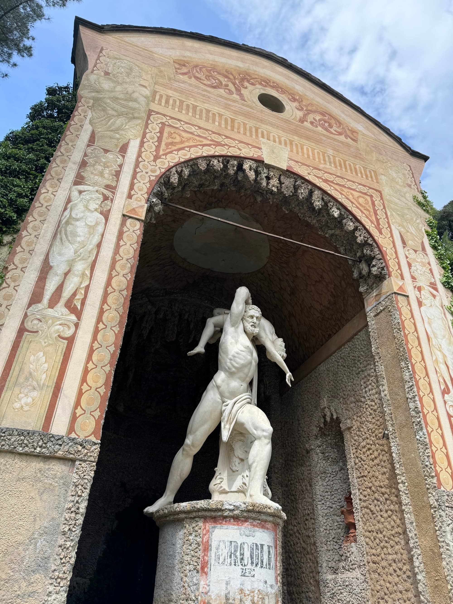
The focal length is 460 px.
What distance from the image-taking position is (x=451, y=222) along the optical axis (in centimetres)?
847

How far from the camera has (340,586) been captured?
480cm

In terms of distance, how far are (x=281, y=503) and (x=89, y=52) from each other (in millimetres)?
6207

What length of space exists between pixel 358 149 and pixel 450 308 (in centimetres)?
259

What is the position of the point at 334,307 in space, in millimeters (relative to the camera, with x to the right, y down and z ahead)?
(1402, 73, 5902)

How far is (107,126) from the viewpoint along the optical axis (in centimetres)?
463

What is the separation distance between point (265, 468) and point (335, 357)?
8.11 feet

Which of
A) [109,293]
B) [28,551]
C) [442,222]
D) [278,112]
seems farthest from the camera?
[442,222]

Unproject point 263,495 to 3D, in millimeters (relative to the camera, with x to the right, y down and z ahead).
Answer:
(304, 1577, 3721)

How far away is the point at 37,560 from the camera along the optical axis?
2580 mm

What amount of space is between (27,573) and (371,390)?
366 centimetres

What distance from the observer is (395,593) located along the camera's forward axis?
13.1ft

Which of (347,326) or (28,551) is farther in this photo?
(347,326)

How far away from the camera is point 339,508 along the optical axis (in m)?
5.41

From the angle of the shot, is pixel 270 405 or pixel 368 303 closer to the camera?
pixel 368 303

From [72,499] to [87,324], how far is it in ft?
4.01

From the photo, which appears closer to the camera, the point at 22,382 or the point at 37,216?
the point at 22,382

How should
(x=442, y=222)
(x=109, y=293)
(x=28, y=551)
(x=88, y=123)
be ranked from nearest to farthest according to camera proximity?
(x=28, y=551)
(x=109, y=293)
(x=88, y=123)
(x=442, y=222)

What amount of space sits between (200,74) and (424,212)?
11.3ft

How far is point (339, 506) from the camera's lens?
17.8 ft

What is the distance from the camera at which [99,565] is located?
21.1ft

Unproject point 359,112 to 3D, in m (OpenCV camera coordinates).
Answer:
(2.00, -2.86, 6.89)

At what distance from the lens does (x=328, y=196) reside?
5.40m
